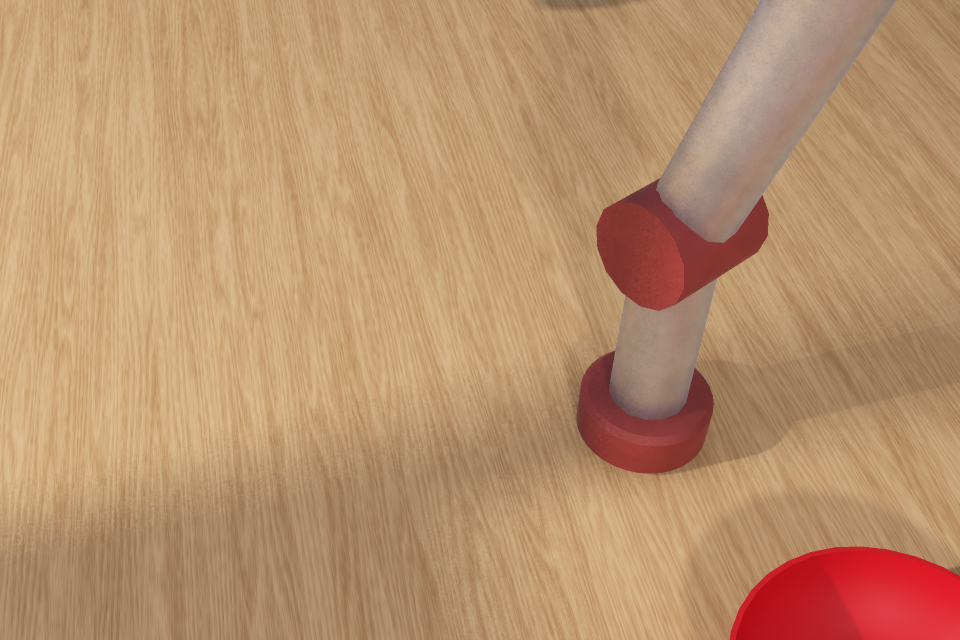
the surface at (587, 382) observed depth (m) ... 0.728
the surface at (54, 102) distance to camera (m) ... 0.990
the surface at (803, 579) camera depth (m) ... 0.625
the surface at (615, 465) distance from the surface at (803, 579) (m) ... 0.141
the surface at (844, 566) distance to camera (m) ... 0.629
